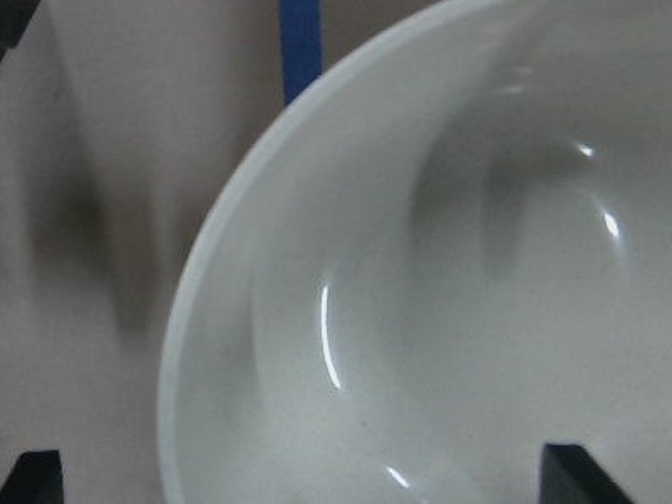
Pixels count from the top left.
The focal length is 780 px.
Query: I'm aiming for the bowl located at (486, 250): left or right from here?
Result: right
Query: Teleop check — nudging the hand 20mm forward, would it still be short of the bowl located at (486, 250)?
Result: Yes.
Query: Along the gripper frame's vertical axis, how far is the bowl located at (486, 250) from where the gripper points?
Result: 37mm up.
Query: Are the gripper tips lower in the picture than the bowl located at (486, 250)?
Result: Yes.
